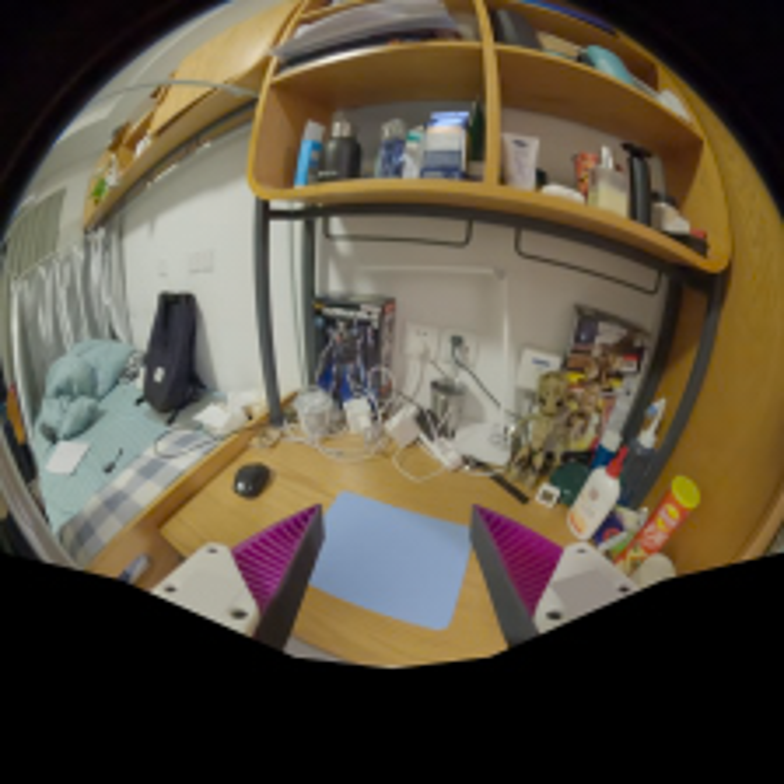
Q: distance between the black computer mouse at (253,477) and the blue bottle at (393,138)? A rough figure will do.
I'd say 67 centimeters.

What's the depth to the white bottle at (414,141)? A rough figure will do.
Approximately 36 centimeters.

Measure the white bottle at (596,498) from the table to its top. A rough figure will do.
I'd say 17 centimeters.

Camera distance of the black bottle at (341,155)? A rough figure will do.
Roughly 39 centimeters.

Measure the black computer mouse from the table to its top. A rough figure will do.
It stands 3 centimeters high.

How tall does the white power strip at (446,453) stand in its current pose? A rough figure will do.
Its top is 4 centimeters up.

